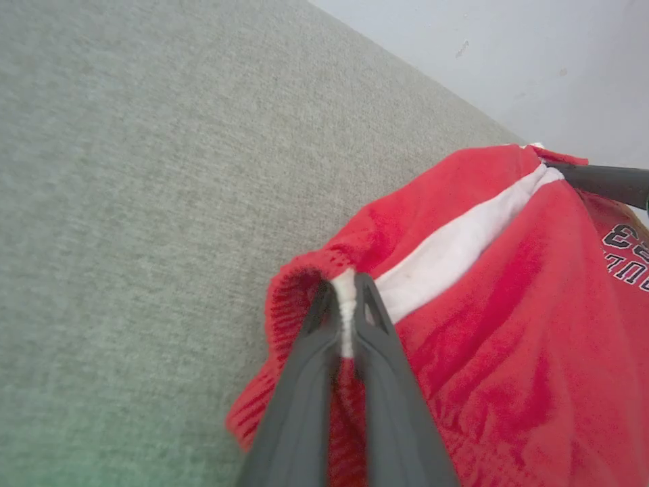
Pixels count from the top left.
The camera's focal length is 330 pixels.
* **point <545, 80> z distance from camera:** 39.4 cm
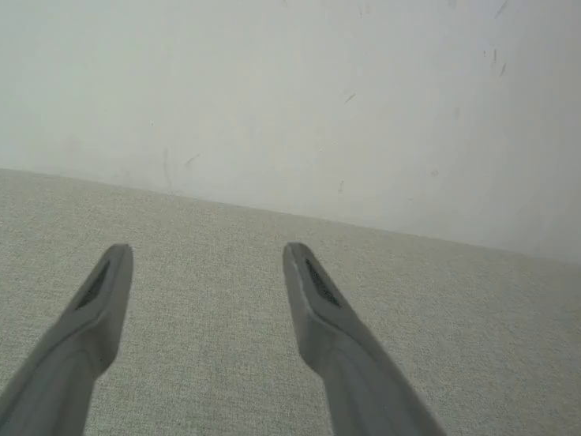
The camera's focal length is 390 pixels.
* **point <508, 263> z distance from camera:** 43.5 cm
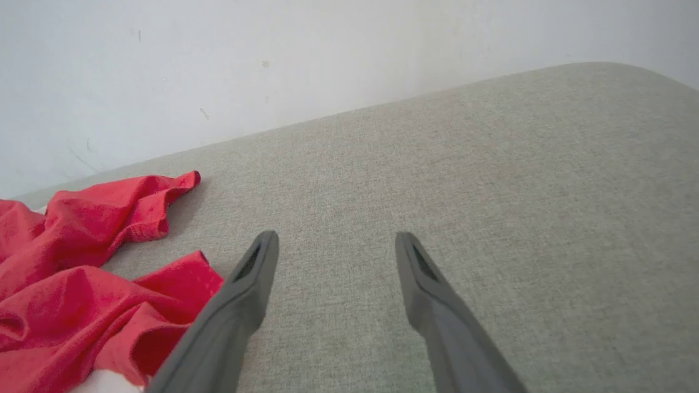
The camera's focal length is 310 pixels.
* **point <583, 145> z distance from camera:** 22.5 cm
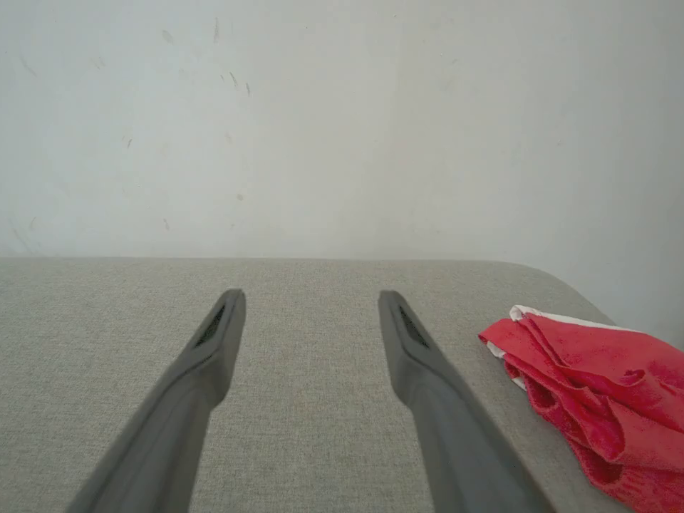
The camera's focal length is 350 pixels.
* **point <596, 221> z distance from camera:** 59.9 cm
